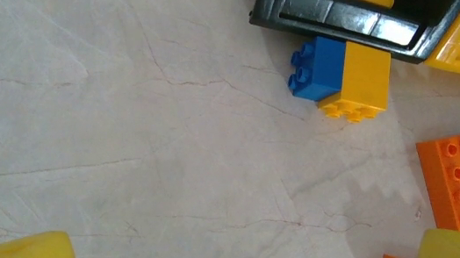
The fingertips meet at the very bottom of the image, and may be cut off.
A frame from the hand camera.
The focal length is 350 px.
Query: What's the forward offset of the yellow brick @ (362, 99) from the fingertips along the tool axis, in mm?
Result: 124 mm
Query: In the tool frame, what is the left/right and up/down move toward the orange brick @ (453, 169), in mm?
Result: right by 138 mm, then down by 56 mm
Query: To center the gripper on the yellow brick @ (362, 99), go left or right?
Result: right
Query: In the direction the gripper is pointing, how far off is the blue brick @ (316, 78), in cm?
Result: 12.6 cm
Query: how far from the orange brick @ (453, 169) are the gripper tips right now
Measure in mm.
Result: 191 mm
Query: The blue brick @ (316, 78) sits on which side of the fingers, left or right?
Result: right
